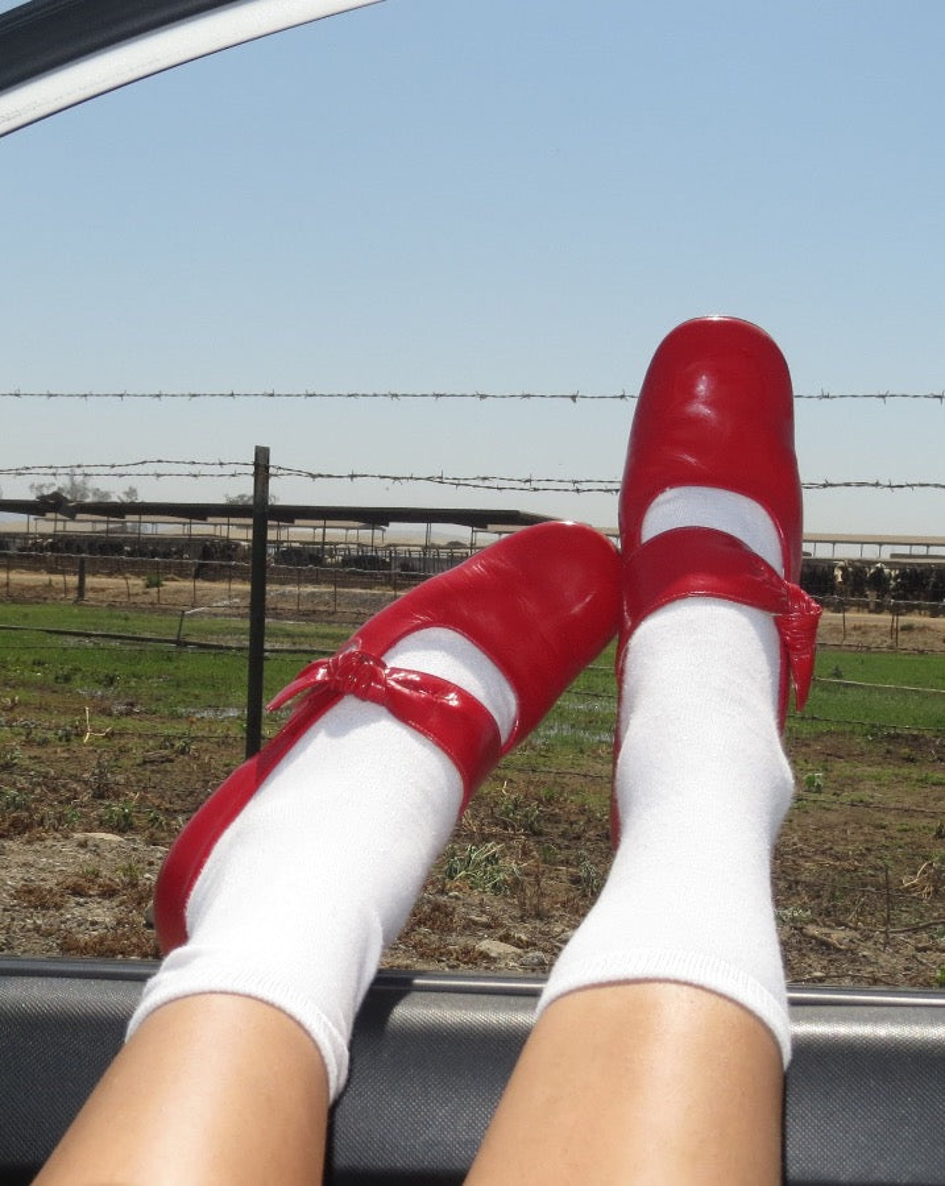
From the viewpoint of this photo, the white ankle sock at x=697, y=792 is 65.4 centimeters away.
From the viewpoint of this photo, the shoe ankle strap at x=402, y=703 is 74.8 centimeters away.
From the viewpoint of this photo, the sock cuff at x=676, y=974 is 54.9 centimeters away.
From the viewpoint of this photo, the surface at x=489, y=898 is 103.8 centimeters away.
